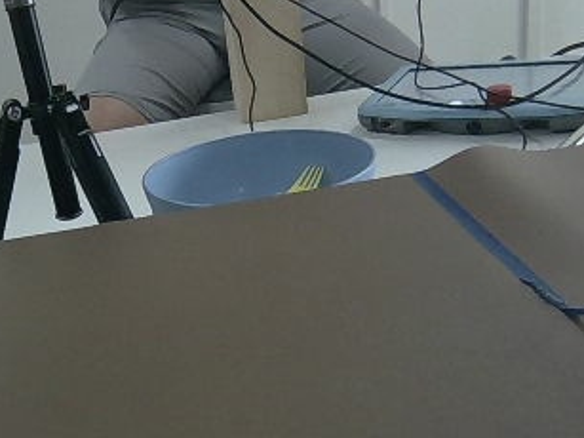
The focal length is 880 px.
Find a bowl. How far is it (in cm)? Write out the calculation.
Position in the image: (248, 166)
Edges: (143, 184), (370, 146)
Size in the image = √((370 − 143)² + (184 − 146)²) = 230 px
Real size ≈ 19.6 cm
Distance = focal length × real size ÷ size in the image = 880 × 19.6 ÷ 230 = 75.0 cm
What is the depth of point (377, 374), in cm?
41.5
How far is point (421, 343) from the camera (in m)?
0.433
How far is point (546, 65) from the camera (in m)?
1.147
